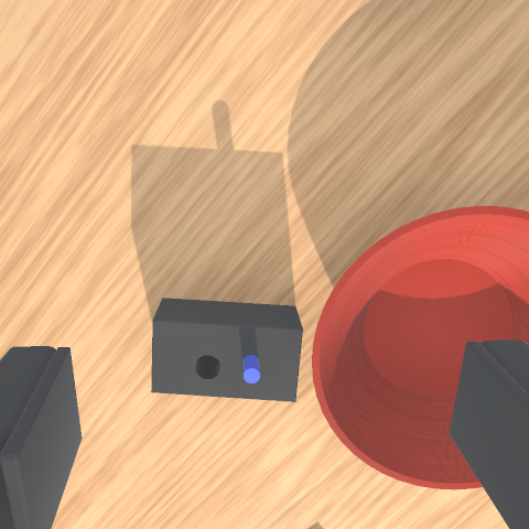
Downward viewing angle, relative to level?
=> 75 deg
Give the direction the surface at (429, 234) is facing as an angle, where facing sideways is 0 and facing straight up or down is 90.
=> 38 deg
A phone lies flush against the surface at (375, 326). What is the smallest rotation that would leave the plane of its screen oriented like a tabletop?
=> 0 deg
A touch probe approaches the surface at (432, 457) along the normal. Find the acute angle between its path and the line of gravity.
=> 53 deg
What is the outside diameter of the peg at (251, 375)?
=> 0.7 centimeters
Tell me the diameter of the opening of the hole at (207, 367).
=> 1.2 centimeters
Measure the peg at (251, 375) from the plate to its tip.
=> 1.4 centimeters
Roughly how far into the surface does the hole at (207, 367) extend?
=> 1.3 centimeters
